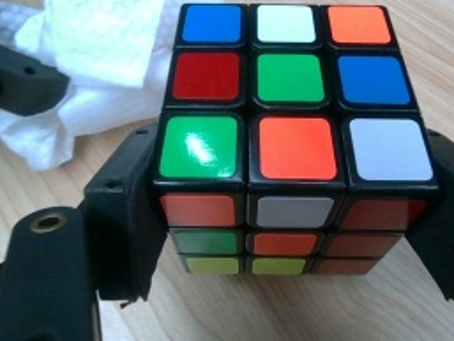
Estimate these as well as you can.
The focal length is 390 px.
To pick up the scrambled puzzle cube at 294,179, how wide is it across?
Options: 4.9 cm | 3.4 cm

4.9 cm

